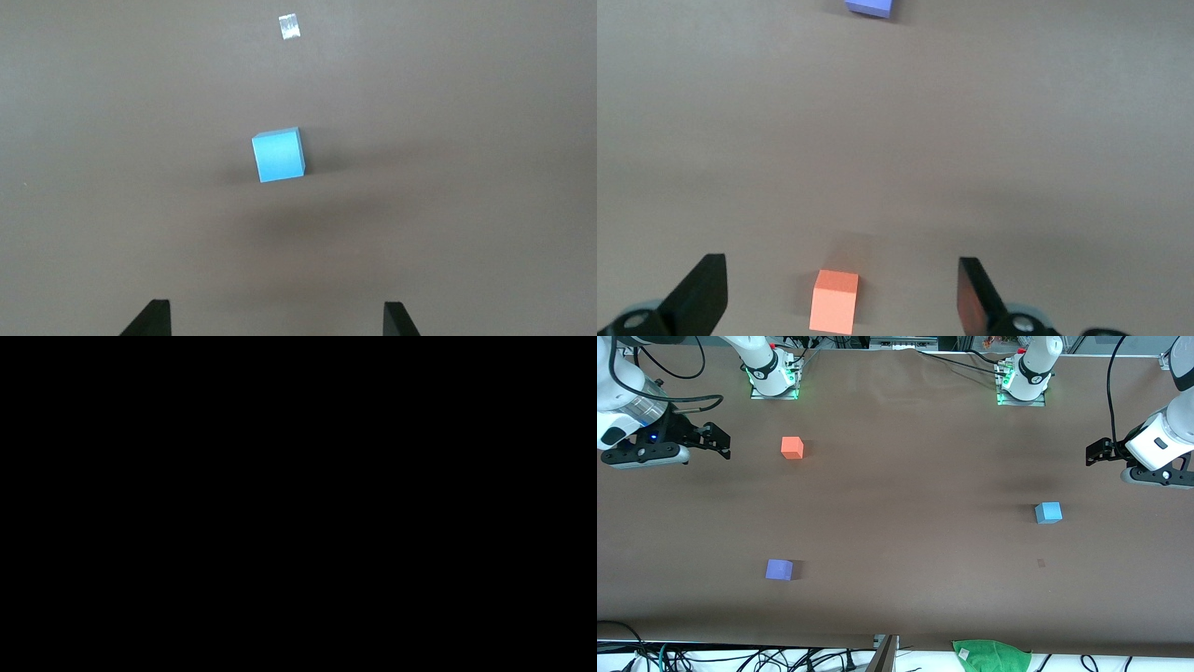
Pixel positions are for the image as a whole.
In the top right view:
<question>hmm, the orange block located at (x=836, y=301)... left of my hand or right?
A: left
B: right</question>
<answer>A</answer>
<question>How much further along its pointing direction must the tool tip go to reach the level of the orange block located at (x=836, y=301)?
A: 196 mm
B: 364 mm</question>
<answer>B</answer>
